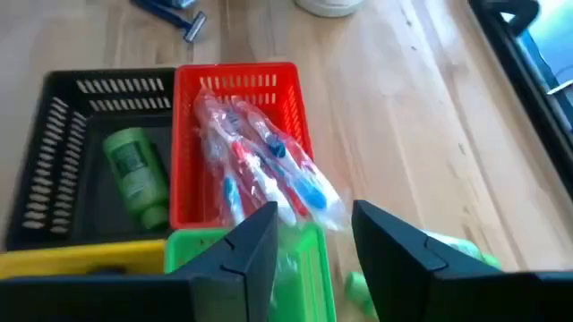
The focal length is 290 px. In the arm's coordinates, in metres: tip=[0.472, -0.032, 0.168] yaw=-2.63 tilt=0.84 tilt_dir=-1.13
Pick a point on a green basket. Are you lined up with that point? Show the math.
Green basket: pixel (303, 298)
Where the gripper would land if lowered vertically: (290, 267)
Gap right in the picture ~ 0.010 m
Gap up in the picture ~ -0.024 m
Picture right, in the arm's axes = (cos(yaw), sin(yaw)) = (cos(-2.63), sin(-2.63)) = (-0.872, -0.490)
Picture up, in the arm's axes = (-sin(yaw), cos(yaw)) = (0.490, -0.872)
Move = gap right * picture right + gap up * picture up = 0.010 * (-0.872, -0.490) + (-0.024) * (0.490, -0.872) = (-0.020, 0.016) m
New position = tip + move = (0.472, -0.032) + (-0.020, 0.016) = (0.452, -0.016) m
Distance to move = sqrt((-0.020)**2 + 0.016**2) = 0.026 m
Lined up (within 0.02 m)? 0.026 >= 0.02, so no
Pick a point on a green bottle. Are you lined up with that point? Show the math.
Green bottle: pixel (140, 178)
Where the gripper would land if lowered vertically: (290, 267)
Gap right in the picture ~ -0.134 m
Gap up in the picture ~ 0.068 m
Picture right, in the arm's axes = (cos(yaw), sin(yaw)) = (cos(-2.63), sin(-2.63)) = (-0.872, -0.490)
Picture up, in the arm's axes = (-sin(yaw), cos(yaw)) = (0.490, -0.872)
Move = gap right * picture right + gap up * picture up = -0.134 * (-0.872, -0.490) + 0.068 * (0.490, -0.872) = (0.150, 0.006) m
New position = tip + move = (0.472, -0.032) + (0.150, 0.006) = (0.622, -0.026) m
Distance to move = sqrt(0.150**2 + 0.006**2) = 0.150 m
Lined up (within 0.02 m)? 0.150 >= 0.02, so no
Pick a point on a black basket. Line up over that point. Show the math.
Black basket: pixel (96, 102)
Where the gripper would land if lowered vertically: (290, 267)
Gap right in the picture ~ -0.194 m
Gap up in the picture ~ 0.147 m
Picture right, in the arm's axes = (cos(yaw), sin(yaw)) = (cos(-2.63), sin(-2.63)) = (-0.872, -0.490)
Picture up, in the arm's axes = (-sin(yaw), cos(yaw)) = (0.490, -0.872)
Move = gap right * picture right + gap up * picture up = -0.194 * (-0.872, -0.490) + 0.147 * (0.490, -0.872) = (0.241, -0.033) m
New position = tip + move = (0.472, -0.032) + (0.241, -0.033) = (0.713, -0.065) m
Distance to move = sqrt(0.241**2 + (-0.033)**2) = 0.243 m
Already lined up (within 0.02 m)? 0.243 >= 0.02, so no
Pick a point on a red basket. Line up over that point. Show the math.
Red basket: pixel (261, 81)
Where the gripper would land if lowered vertically: (290, 267)
Gap right in the picture ~ -0.033 m
Gap up in the picture ~ 0.172 m
Picture right, in the arm's axes = (cos(yaw), sin(yaw)) = (cos(-2.63), sin(-2.63)) = (-0.872, -0.490)
Picture up, in the arm's axes = (-sin(yaw), cos(yaw)) = (0.490, -0.872)
Move = gap right * picture right + gap up * picture up = -0.033 * (-0.872, -0.490) + 0.172 * (0.490, -0.872) = (0.113, -0.134) m
New position = tip + move = (0.472, -0.032) + (0.113, -0.134) = (0.585, -0.166) m
Distance to move = sqrt(0.113**2 + (-0.134)**2) = 0.175 m
Already lined up (within 0.02 m)? 0.175 >= 0.02, so no
